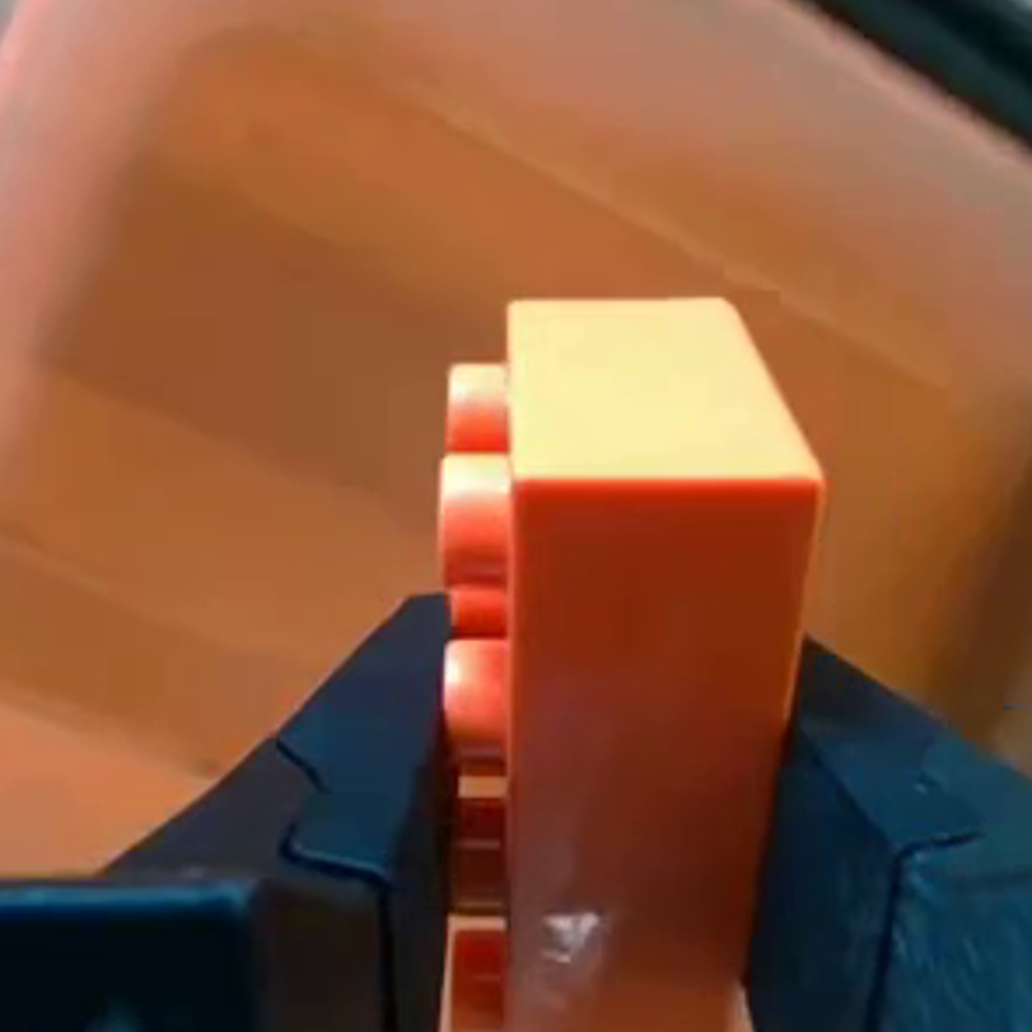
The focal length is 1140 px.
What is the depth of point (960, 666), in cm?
21.4
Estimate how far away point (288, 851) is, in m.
0.061
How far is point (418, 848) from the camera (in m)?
0.071
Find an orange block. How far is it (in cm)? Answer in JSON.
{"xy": [638, 620], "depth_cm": 7.3}
